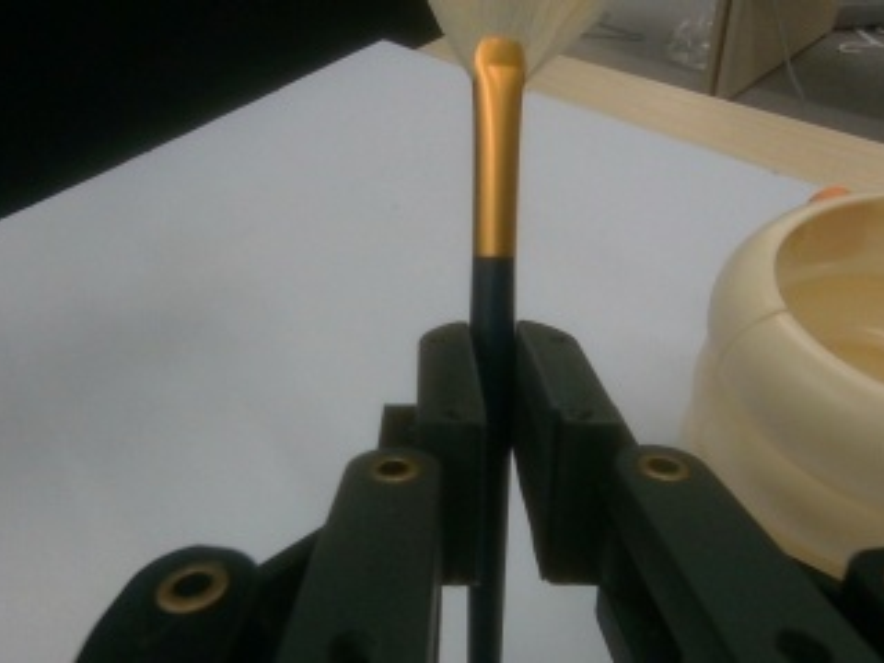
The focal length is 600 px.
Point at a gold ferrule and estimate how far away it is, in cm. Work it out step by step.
Location: (498, 62)
Endpoints: (498, 40), (498, 255)
Size in the image = 255 - 40 = 215 px
Physical size ≈ 3.3 cm
Depth = focal length × physical size / size in the image = 600 × 3.3 / 215 = 9.2 cm
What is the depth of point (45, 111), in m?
0.605
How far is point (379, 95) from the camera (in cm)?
49.3
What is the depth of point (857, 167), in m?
0.367
